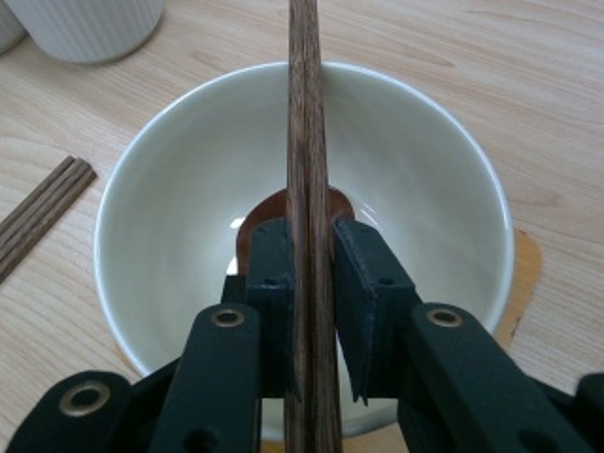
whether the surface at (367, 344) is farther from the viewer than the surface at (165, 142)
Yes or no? No.
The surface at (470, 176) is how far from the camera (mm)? 131
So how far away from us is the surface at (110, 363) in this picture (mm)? 168
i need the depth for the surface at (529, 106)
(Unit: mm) 222
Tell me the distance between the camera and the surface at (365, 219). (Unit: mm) 178
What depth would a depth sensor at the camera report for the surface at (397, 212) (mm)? 167
